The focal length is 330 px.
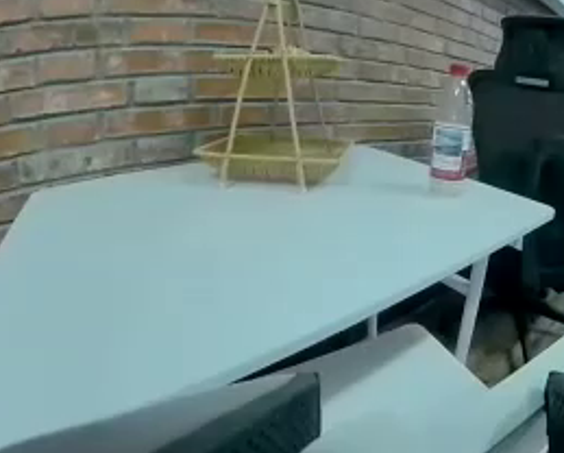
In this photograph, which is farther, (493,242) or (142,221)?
(142,221)

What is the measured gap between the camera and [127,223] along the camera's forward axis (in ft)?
1.602

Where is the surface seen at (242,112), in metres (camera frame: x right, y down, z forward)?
(-0.099, -0.259, 0.781)

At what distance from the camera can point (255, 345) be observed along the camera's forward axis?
0.846 ft

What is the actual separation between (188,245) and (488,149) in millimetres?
868

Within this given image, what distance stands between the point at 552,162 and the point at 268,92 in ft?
2.494

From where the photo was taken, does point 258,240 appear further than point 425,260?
Yes

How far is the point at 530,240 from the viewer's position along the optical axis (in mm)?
774

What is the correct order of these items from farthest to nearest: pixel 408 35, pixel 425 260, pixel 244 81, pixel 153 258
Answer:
pixel 408 35 → pixel 244 81 → pixel 153 258 → pixel 425 260

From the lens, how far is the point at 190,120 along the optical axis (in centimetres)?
74.5

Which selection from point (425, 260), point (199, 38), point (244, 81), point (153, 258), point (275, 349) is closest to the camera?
point (275, 349)

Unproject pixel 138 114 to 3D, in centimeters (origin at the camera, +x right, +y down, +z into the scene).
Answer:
(-30.4, -21.9, 70.0)

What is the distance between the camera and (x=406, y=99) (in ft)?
3.092

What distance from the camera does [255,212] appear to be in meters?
0.496

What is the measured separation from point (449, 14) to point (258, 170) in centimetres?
87.3

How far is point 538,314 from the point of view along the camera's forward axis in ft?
3.536

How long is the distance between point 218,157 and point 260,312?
35.9 centimetres

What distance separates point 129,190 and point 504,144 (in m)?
0.924

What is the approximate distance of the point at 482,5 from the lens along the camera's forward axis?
0.904m

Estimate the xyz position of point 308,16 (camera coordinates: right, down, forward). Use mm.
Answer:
(28, -506, 743)

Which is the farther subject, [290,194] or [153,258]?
[290,194]

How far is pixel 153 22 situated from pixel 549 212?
0.843 m

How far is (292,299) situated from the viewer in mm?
304
